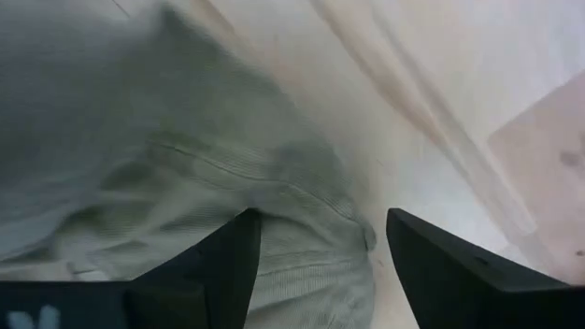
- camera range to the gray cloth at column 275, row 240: 4.8 in
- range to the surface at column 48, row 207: 4.3 in
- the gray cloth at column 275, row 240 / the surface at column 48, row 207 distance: 3.3 in
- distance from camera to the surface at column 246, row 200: 4.5 in
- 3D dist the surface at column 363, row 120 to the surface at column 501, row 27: 2.0 in
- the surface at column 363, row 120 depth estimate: 4.2 in
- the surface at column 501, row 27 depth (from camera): 3.8 in
